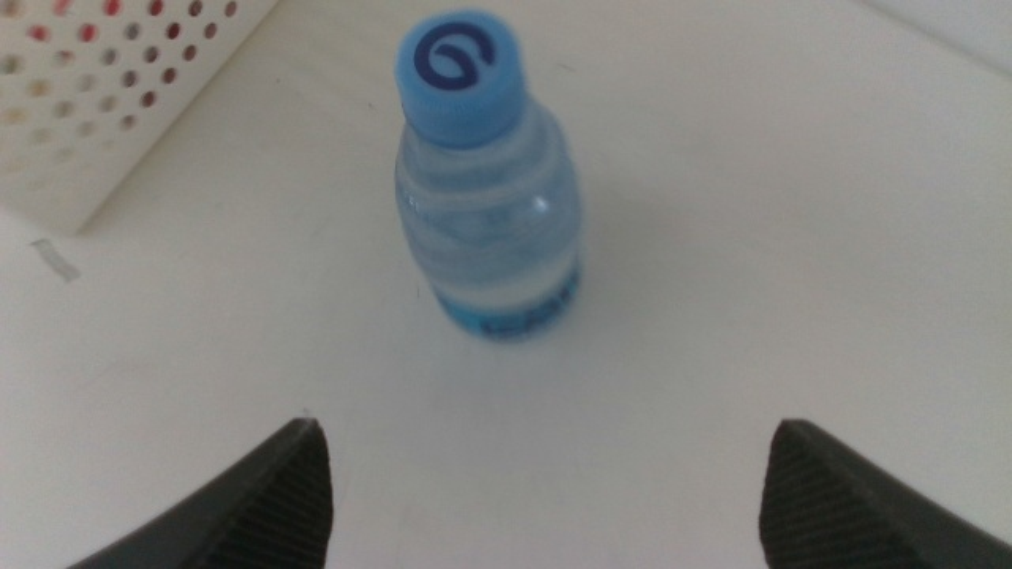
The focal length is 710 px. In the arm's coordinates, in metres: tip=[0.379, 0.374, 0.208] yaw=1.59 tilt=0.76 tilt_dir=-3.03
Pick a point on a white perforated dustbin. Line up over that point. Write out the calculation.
White perforated dustbin: pixel (109, 95)
Going straight down, the gripper lands at: (560, 544)
Gap right in the image ≈ -0.197 m
Gap up in the image ≈ 0.187 m
Image right, in the arm's axes = (cos(yaw), sin(yaw)) = (cos(1.59), sin(1.59)) = (-0.019, 1.000)
Image up, in the arm's axes = (-sin(yaw), cos(yaw)) = (-1.000, -0.019)
Move = gap right · image right + gap up · image up = -0.197 · (-0.019, 1.000) + 0.187 · (-1.000, -0.019) = (-0.183, -0.201) m
Target = tip + move = (0.379, 0.374) + (-0.183, -0.201) = (0.196, 0.173) m
Length of the move = √((-0.183)² + (-0.201)²) = 0.272 m
Lined up before moving (within 0.02 m)? 0.272 ≥ 0.02, so no
